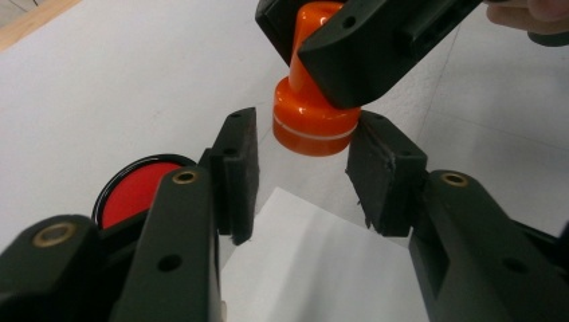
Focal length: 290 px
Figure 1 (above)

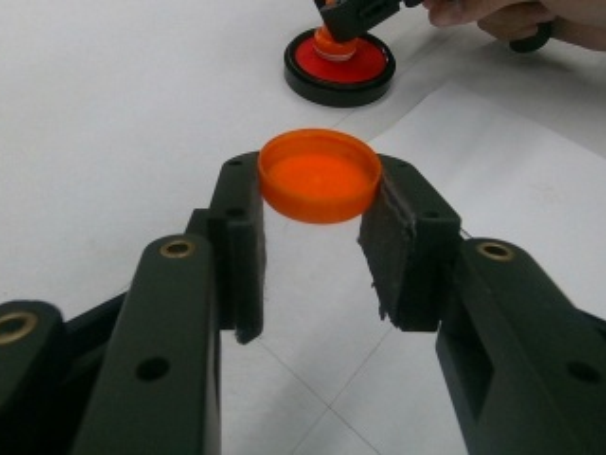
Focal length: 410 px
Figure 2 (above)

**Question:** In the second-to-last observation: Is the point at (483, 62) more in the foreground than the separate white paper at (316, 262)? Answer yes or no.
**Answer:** No.

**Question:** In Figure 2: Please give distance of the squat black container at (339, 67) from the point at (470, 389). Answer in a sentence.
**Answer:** Taking depth into account, the squat black container at (339, 67) and the point at (470, 389) are 0.216 m apart.

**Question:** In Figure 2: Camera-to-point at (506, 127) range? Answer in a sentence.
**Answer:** The point at (506, 127) is at a depth of 0.245 m.

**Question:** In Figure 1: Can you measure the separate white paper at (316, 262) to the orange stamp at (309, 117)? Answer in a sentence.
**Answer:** The straight-line distance between the separate white paper at (316, 262) and the orange stamp at (309, 117) is 0.089 m.

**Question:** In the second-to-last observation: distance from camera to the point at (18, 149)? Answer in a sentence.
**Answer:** The point at (18, 149) is at a depth of 0.215 m.

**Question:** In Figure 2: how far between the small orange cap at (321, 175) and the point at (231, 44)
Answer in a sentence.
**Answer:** The point at (231, 44) lies at a distance from the small orange cap at (321, 175) of about 0.206 m.

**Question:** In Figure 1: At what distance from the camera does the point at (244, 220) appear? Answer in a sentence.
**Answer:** The point at (244, 220) has a depth from the camera of 0.083 m.

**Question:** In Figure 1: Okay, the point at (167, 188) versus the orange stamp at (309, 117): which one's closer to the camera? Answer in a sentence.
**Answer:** Looking at the point at (167, 188) and the orange stamp at (309, 117), the camera sits closer to the point at (167, 188).

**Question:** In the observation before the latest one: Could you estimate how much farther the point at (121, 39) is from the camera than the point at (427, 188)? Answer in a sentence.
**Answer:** Relative to the point at (427, 188), the point at (121, 39) is further back by 0.204 m.

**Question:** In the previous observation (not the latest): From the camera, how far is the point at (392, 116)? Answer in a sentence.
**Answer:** The depth of the point at (392, 116) is 0.201 m.

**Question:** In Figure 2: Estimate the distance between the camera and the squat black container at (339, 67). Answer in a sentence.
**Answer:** From where the picture was taken, the squat black container at (339, 67) is about 0.250 m away.

